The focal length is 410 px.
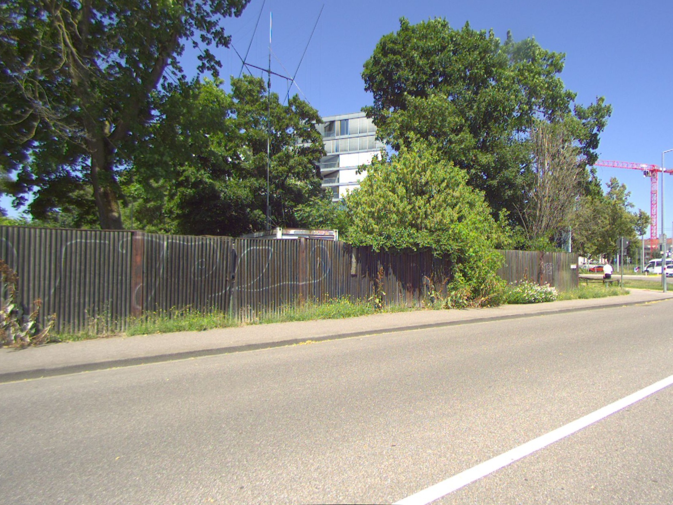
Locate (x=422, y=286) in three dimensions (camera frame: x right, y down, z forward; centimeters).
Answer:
(291, 109, 1379)

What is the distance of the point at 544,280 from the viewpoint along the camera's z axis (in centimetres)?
1822

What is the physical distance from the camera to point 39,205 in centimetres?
1886

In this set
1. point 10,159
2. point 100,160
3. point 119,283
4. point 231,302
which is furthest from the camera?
point 100,160

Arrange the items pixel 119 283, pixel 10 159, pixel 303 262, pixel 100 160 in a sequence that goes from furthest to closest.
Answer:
pixel 100 160
pixel 10 159
pixel 303 262
pixel 119 283

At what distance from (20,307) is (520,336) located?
9.58m

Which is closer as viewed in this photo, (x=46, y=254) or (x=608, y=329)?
(x=46, y=254)

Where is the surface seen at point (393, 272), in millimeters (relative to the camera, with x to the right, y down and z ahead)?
(1796, 612, 13015)

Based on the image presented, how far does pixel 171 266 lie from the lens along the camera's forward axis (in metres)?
9.26

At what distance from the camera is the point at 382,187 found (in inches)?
634

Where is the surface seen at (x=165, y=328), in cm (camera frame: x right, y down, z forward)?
(-356, 152, 877)

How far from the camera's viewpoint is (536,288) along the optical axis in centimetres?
1638

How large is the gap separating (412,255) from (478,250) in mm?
2507

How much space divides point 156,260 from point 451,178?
12.6 meters

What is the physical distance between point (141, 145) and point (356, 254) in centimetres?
912

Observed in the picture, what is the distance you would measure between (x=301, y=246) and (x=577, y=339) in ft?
22.3

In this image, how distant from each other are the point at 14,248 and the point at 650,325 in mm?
13775

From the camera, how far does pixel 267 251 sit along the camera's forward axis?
1056 cm

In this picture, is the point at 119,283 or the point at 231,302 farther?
the point at 231,302

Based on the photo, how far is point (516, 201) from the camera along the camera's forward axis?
66.6 ft

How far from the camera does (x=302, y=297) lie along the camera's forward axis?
11.1m

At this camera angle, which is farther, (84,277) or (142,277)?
(142,277)

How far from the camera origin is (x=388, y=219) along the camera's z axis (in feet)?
55.3
